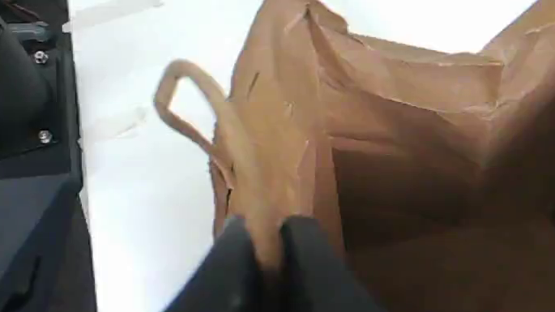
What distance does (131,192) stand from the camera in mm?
515

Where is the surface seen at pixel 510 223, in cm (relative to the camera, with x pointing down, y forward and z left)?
(4.0, 45.1, -14.0)

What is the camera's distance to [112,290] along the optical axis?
0.48 m

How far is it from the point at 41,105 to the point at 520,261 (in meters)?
0.34

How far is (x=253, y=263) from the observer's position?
0.10m

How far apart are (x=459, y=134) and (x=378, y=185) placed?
0.08 meters

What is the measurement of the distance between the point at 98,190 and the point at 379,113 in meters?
0.28

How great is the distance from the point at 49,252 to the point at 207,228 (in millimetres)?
130

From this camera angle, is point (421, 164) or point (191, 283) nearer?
point (191, 283)

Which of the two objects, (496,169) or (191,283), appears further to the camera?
(496,169)

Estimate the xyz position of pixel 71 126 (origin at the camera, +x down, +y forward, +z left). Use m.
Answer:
(-0.022, 0.531, 0.148)

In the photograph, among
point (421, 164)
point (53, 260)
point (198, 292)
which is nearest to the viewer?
point (198, 292)

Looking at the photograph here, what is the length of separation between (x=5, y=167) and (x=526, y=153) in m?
0.34

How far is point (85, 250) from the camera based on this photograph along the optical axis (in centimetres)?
56.5

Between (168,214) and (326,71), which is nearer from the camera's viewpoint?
(326,71)

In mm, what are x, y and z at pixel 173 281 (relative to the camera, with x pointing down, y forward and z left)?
(80, 479, 66)

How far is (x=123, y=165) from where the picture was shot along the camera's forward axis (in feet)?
1.73

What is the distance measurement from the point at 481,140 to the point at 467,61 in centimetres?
5.8

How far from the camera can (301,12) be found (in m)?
0.25

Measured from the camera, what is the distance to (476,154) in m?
0.32

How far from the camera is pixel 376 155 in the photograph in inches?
13.55

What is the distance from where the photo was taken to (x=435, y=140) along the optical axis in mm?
314

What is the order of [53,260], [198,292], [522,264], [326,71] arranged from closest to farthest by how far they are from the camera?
[198,292] < [326,71] < [522,264] < [53,260]
